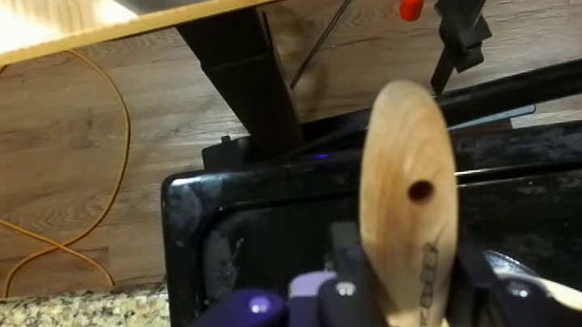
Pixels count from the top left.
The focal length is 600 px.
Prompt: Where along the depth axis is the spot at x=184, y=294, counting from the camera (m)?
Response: approximately 0.33 meters

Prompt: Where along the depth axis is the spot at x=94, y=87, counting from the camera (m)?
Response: approximately 1.35 meters

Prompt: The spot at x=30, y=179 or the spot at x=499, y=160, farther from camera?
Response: the spot at x=30, y=179

